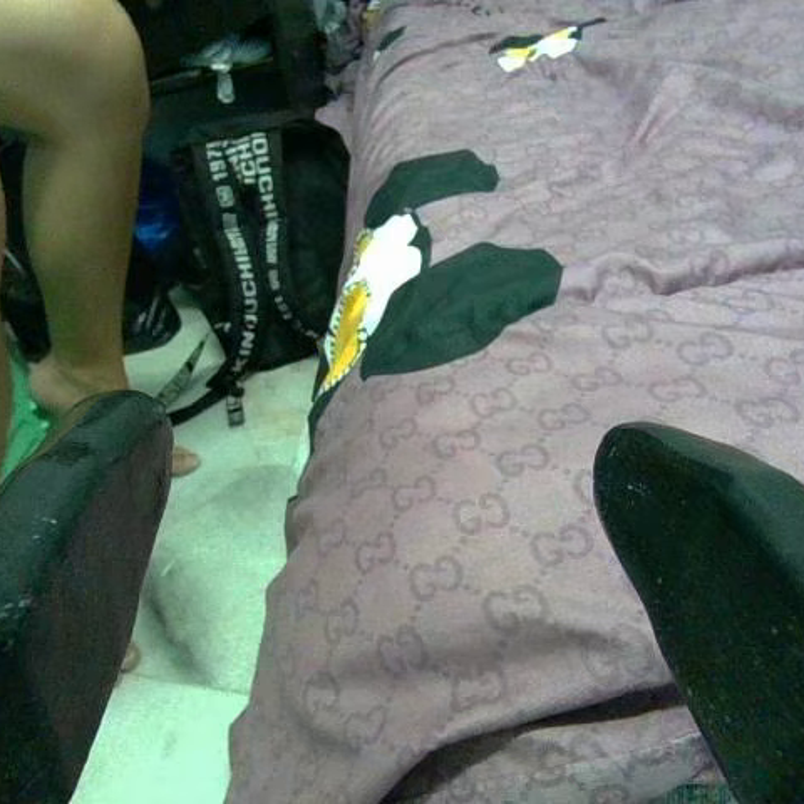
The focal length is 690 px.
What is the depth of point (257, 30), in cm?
99.0
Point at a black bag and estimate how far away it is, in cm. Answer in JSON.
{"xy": [263, 191], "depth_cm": 96.9}
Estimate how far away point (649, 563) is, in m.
0.090
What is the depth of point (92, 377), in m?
0.820
